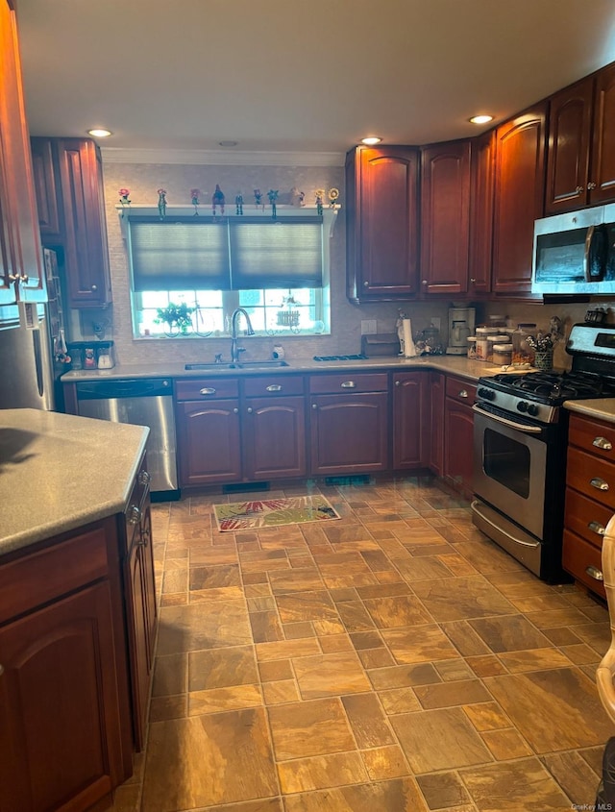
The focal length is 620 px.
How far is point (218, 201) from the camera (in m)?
4.508
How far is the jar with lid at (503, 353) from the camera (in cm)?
418.4
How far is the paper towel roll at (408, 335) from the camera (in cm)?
480.9
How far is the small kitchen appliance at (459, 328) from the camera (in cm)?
486.7
